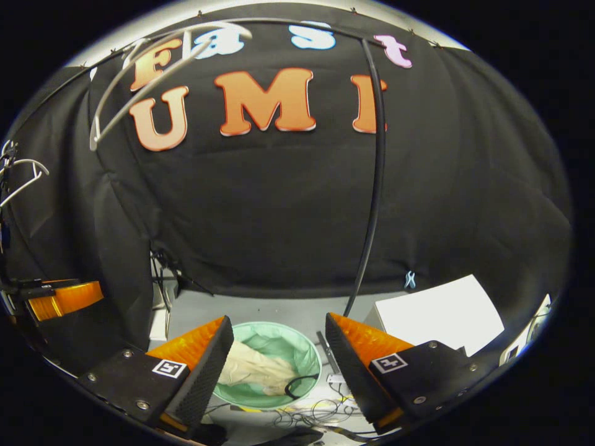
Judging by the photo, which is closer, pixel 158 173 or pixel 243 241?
pixel 158 173

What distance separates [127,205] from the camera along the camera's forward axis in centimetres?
75.1

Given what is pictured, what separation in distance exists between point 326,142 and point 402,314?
759 mm

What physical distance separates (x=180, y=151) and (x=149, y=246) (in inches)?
26.99

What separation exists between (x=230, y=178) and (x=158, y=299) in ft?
3.64

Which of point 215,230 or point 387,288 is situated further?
point 387,288

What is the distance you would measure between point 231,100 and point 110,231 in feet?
3.08

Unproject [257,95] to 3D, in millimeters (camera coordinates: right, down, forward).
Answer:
(-127, -533, 571)

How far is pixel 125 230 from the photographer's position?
2.421ft

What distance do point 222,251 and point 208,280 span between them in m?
0.34

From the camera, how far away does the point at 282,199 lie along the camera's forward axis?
0.85 metres

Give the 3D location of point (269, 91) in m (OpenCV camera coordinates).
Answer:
(-0.083, -0.551, 0.567)

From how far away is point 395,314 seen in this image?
21.03 inches

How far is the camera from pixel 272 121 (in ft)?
2.10

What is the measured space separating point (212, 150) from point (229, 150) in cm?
7.5

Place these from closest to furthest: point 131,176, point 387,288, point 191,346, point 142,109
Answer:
point 191,346, point 142,109, point 131,176, point 387,288

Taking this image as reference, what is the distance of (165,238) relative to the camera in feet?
3.11

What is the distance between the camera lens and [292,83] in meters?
0.56

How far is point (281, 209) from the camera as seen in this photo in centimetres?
87.7

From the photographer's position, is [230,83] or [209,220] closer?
[230,83]

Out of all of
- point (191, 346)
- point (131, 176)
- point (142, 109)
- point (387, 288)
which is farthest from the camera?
point (387, 288)

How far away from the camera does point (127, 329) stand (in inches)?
26.43

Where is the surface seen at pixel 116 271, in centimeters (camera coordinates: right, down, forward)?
(-107.6, 33.3, 77.1)
